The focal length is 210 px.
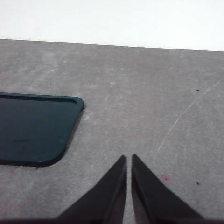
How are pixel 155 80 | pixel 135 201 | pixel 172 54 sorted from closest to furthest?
pixel 135 201 → pixel 155 80 → pixel 172 54

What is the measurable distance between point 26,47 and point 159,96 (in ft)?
1.51

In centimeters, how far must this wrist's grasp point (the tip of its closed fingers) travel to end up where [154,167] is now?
15.8

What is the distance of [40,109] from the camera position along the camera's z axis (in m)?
0.37

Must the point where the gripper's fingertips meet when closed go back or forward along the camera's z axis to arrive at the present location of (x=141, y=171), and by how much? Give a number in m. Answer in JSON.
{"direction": "back", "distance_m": 0.024}

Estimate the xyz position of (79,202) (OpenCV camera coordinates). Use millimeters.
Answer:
(-12, 32, 77)

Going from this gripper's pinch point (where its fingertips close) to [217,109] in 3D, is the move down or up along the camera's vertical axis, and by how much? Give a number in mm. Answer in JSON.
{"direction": "up", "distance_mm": 35}

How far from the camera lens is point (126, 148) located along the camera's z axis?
0.977ft

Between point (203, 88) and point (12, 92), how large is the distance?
397 millimetres

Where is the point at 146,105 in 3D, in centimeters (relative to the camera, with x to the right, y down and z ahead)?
(6.5, -1.2, 39.2)

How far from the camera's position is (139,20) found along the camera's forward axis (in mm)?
648

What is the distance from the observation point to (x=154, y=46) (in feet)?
2.25

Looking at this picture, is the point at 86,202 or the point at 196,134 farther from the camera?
the point at 196,134

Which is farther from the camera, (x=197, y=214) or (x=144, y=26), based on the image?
(x=144, y=26)

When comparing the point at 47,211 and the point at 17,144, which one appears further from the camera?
the point at 17,144

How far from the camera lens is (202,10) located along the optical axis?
612mm

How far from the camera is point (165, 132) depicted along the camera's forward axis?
32.6 centimetres

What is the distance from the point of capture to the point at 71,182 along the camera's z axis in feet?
0.82

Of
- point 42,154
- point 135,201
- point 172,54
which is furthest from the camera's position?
point 172,54

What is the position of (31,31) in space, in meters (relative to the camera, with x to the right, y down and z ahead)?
(-0.257, -0.261, 0.705)

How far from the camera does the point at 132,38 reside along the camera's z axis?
68.0 centimetres

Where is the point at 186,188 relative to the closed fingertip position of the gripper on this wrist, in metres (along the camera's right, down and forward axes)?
(0.077, 0.060, 0.119)

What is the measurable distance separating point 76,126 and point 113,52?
1.220 feet

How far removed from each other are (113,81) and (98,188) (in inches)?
15.80

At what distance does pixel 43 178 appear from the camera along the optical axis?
25.7cm

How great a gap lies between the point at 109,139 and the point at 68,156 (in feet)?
0.21

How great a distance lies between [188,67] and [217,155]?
13.01 inches
